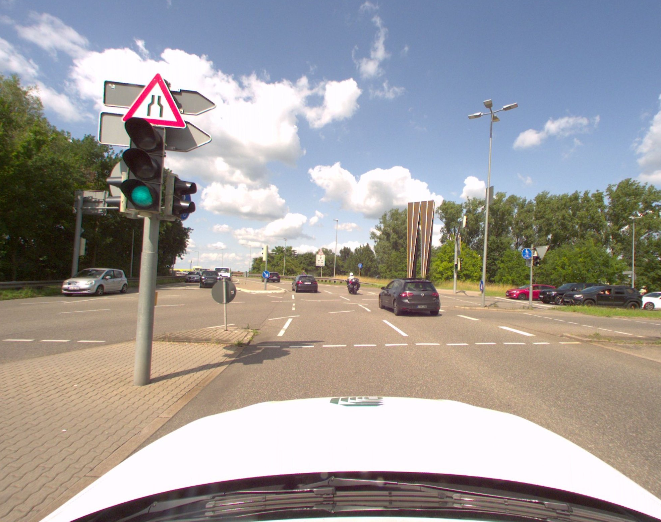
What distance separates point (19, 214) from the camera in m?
20.3

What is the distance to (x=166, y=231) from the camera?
38565 millimetres

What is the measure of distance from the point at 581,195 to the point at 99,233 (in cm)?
9423

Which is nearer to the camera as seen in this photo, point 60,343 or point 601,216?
point 60,343

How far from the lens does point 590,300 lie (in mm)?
18727

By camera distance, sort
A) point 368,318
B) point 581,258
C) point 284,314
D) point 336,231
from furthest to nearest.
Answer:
point 581,258 > point 336,231 > point 284,314 > point 368,318

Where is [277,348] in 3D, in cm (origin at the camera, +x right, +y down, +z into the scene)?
(-111, 184, 691)

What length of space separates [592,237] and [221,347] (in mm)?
86731

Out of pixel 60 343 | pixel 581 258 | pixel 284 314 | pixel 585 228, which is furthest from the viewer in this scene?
pixel 585 228

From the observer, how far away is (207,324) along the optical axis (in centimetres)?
985

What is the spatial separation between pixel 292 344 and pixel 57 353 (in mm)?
4149

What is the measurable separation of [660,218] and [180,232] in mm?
87620

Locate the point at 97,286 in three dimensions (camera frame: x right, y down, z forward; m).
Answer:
(-12.91, 1.44, 19.00)

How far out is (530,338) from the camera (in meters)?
7.76

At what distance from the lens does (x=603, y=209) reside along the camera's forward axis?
7564 centimetres

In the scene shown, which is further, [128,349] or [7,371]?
[128,349]

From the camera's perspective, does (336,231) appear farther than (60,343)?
Yes

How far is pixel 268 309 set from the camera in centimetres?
1421

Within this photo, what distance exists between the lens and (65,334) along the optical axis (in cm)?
778

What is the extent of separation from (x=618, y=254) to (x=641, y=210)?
1217 centimetres

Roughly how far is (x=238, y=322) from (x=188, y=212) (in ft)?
20.0

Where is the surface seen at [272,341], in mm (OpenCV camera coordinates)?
(-1320, 1859, 7606)

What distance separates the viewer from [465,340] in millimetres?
7521
